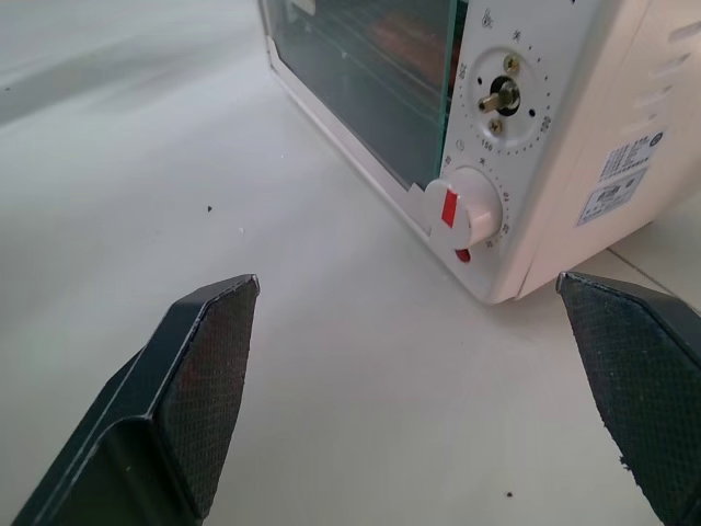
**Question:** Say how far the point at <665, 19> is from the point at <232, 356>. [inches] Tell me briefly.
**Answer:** Just about 6.4in.

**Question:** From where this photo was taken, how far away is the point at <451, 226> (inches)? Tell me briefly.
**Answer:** Around 8.4in.

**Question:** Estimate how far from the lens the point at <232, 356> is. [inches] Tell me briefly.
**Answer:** Looks like 3.3in.

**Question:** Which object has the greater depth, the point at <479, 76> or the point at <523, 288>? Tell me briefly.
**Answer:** Looks like the point at <523, 288>.

